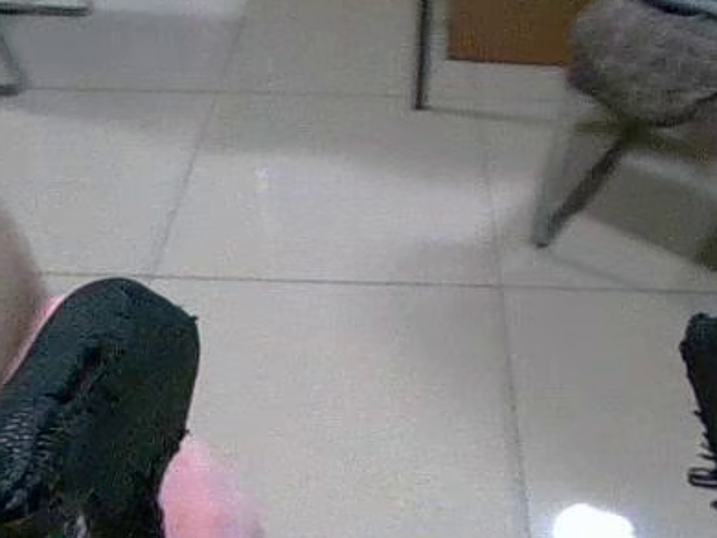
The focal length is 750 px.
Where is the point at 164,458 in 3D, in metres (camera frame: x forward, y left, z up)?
(0.082, 0.021, -0.020)

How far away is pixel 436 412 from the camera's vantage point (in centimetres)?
97.3

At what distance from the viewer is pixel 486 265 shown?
1161 millimetres

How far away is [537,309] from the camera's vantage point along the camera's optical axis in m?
1.09

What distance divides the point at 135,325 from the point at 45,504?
21 millimetres

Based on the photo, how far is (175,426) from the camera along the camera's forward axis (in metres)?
0.09

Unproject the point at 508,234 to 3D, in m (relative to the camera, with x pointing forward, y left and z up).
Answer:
(1.211, -0.243, 0.056)

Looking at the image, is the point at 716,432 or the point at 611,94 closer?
the point at 716,432

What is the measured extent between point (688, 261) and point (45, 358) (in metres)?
1.21

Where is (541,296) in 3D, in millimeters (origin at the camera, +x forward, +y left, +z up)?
(1109, -272, -41)

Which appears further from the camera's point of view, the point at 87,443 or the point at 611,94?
the point at 611,94

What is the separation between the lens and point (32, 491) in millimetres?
63

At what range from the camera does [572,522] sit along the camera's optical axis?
86.4 cm

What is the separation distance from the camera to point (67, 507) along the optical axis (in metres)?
0.07

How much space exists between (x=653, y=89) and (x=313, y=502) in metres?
0.64

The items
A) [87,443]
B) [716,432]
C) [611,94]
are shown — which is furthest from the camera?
[611,94]

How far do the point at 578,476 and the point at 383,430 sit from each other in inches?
9.62

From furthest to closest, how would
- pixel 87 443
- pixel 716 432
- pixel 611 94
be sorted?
1. pixel 611 94
2. pixel 716 432
3. pixel 87 443

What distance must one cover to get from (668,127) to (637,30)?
0.408ft

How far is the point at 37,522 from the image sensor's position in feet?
0.21

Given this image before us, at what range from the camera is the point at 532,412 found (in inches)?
38.13

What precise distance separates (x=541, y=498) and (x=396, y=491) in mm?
172
